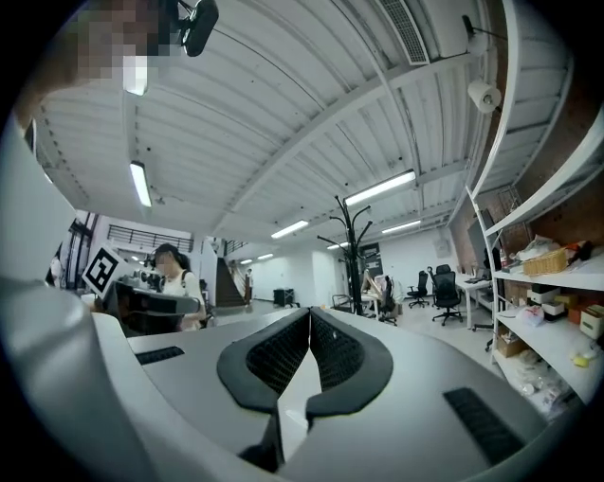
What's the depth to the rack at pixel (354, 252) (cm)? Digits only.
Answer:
80.6
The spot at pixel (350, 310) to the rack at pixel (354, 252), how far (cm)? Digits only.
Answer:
304.9
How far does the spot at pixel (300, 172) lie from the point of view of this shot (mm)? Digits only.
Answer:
2220
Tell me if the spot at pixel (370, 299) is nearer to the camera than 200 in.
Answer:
yes
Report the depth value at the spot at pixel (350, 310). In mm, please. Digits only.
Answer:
3218
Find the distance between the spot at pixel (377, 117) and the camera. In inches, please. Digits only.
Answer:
48.4
